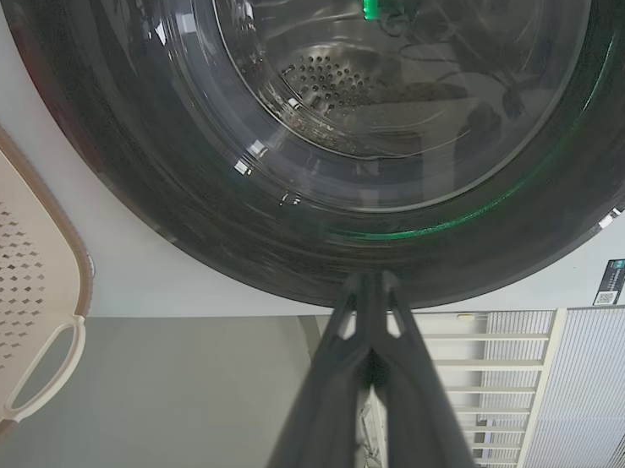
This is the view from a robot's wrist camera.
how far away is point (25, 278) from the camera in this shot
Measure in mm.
442 mm

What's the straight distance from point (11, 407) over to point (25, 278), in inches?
4.7 in

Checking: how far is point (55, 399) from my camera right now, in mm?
573 mm

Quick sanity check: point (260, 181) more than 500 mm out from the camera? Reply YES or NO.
NO

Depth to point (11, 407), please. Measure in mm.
393 mm

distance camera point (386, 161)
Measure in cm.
35.2 cm

